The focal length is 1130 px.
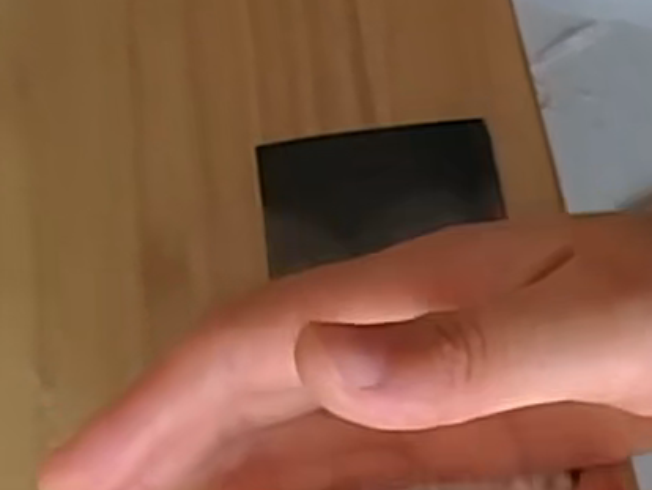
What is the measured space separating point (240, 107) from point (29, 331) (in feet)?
0.251

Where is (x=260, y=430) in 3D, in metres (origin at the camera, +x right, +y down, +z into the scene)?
(-0.013, 0.038, 0.237)

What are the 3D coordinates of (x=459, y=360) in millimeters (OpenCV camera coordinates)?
(22, 18, 185)

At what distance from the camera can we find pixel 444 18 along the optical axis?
303 millimetres

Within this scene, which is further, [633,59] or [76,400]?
[633,59]

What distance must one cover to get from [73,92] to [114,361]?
7.1 centimetres

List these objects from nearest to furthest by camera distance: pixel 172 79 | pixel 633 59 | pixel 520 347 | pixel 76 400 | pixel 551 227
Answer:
pixel 520 347 → pixel 551 227 → pixel 76 400 → pixel 172 79 → pixel 633 59

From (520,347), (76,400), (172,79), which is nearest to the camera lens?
(520,347)

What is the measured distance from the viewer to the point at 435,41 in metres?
0.301

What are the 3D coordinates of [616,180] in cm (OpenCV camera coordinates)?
(21.5, -4.8, 83.2)

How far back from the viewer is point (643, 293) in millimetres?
192

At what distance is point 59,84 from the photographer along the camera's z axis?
28.9 cm

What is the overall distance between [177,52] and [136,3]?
19 mm

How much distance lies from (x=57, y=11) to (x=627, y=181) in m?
0.612

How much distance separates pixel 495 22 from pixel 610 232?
11.0 cm

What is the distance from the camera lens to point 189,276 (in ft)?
0.905

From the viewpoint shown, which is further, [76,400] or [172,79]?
[172,79]

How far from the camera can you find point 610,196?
83.2 cm

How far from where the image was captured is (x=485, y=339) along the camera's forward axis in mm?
187

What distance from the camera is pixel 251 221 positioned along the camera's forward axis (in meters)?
0.282

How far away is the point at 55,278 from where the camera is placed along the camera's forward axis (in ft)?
0.903

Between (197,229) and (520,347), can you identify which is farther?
(197,229)

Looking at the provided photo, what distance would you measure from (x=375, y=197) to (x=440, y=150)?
0.83 inches
